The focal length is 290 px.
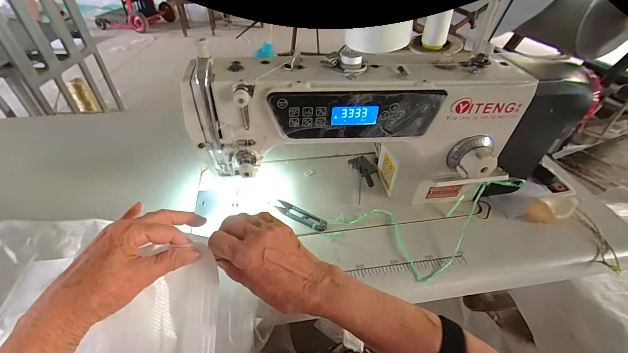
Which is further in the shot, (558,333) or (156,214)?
(558,333)

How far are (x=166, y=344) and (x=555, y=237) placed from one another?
513 mm

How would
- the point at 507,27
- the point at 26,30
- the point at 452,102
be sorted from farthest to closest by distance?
the point at 507,27 > the point at 26,30 > the point at 452,102

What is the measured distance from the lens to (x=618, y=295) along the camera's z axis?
497 mm

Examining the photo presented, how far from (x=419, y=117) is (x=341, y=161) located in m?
0.212

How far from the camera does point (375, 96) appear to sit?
33.2cm

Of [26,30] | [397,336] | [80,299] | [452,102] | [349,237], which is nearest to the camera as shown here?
[80,299]

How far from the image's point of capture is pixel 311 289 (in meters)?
0.277

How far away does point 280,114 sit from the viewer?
33.3 cm

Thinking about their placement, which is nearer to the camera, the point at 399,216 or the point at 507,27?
the point at 399,216

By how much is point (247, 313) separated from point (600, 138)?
1.643m

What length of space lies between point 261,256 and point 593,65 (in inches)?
82.98

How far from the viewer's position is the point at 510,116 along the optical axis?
0.372m

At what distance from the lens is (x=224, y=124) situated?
1.101ft

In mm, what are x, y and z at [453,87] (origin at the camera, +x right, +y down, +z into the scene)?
(162, -104, 337)

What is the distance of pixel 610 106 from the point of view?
132.1 cm

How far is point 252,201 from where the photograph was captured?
0.474 meters

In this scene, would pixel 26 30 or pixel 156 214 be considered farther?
pixel 26 30

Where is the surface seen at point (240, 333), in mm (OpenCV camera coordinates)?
(-80, 170, 312)

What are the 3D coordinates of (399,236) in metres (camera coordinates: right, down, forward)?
(0.125, 0.088, 0.423)

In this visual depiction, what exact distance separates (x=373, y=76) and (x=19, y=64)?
5.260 ft

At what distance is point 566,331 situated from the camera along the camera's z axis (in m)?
0.491

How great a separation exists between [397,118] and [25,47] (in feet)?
5.412
